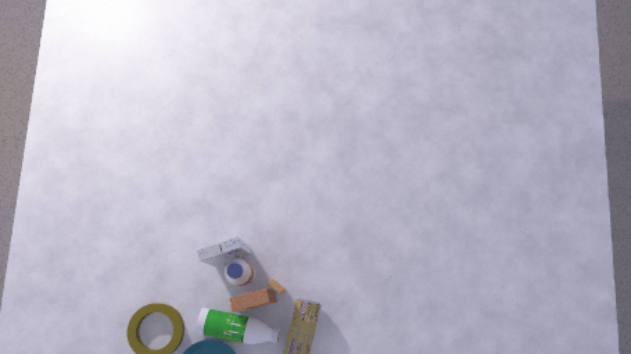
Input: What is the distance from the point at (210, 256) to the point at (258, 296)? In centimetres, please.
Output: 12
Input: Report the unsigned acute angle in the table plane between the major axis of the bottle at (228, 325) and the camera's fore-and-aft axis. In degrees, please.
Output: 75
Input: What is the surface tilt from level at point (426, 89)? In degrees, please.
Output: 0
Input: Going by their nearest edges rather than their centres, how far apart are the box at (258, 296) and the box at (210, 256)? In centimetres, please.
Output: 8
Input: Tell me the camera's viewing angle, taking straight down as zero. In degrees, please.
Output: 12
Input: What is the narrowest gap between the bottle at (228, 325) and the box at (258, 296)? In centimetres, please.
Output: 1
